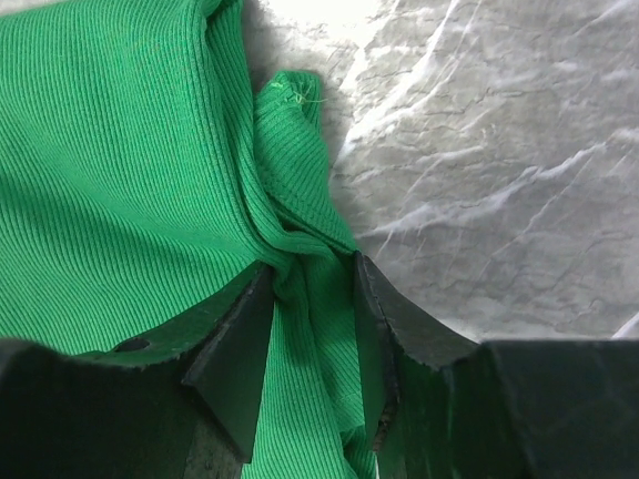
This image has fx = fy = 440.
(1) What side-to-side motion aligns the claw with the green cloth near (133, 176)? Report lengths in cm.
Solution: 5.3 left
(2) What's the approach distance from the fingertips to the green cloth near (133, 176)? Report lengths in cm.
Solution: 0.9
